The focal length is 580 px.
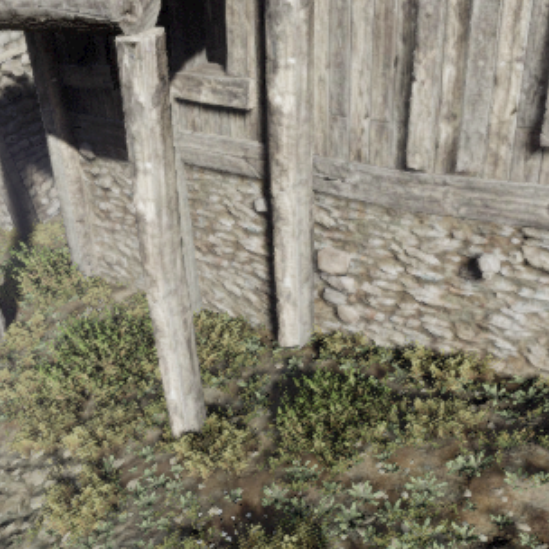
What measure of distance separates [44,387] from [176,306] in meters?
3.82

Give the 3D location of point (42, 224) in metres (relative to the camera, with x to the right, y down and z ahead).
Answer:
(-5.14, -1.04, 12.56)

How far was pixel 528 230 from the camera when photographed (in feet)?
18.4

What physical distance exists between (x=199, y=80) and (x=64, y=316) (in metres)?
4.95

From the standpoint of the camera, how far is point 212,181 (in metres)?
7.88

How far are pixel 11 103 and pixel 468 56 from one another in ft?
33.1

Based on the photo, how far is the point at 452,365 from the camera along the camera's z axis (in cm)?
638

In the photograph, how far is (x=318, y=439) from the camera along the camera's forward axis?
234 inches

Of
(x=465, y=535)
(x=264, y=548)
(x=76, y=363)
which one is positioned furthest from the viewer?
(x=76, y=363)

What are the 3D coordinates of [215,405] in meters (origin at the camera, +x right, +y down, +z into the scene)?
(-0.76, 1.68, 7.14)

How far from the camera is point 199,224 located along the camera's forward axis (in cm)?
834

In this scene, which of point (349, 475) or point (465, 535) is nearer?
point (465, 535)

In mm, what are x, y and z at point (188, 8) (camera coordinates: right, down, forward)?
(-1048, -3118, 7123)

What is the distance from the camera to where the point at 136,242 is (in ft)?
31.4

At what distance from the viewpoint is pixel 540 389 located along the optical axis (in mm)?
6070

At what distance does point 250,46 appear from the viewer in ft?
22.0

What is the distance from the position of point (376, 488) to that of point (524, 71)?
385 centimetres

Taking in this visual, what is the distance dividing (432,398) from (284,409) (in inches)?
63.9

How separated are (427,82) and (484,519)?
3893 millimetres

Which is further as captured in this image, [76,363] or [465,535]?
[76,363]

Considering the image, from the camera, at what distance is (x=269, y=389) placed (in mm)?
7148

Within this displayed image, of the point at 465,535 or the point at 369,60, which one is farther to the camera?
the point at 369,60

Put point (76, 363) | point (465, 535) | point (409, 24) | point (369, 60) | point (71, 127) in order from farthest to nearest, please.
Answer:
point (71, 127) > point (76, 363) > point (369, 60) > point (409, 24) > point (465, 535)
